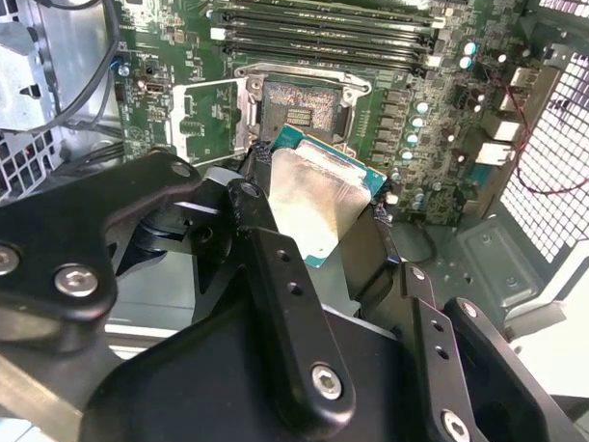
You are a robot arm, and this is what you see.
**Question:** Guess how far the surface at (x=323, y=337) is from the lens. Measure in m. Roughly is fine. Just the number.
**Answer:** 0.07

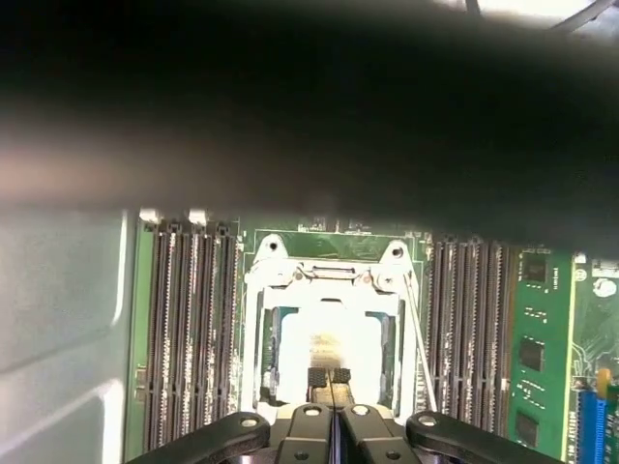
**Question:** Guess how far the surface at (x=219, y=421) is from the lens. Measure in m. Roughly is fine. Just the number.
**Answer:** 0.10

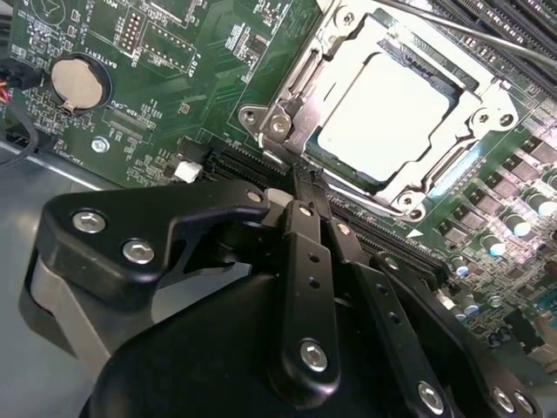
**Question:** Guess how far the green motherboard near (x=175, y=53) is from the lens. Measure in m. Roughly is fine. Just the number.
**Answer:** 0.14

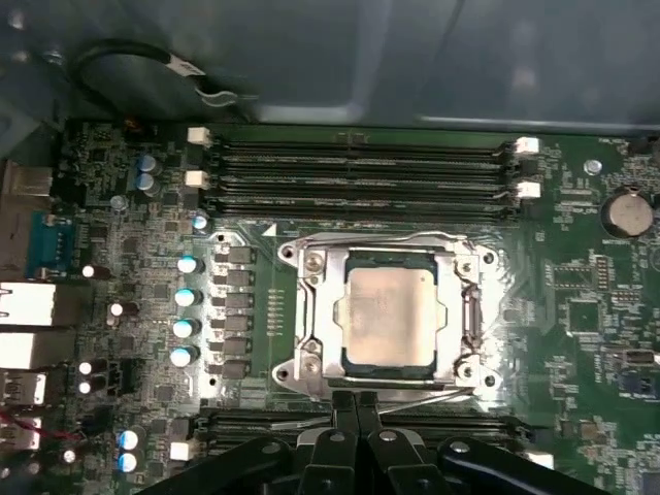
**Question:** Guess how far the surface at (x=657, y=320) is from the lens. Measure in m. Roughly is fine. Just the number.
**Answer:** 0.19

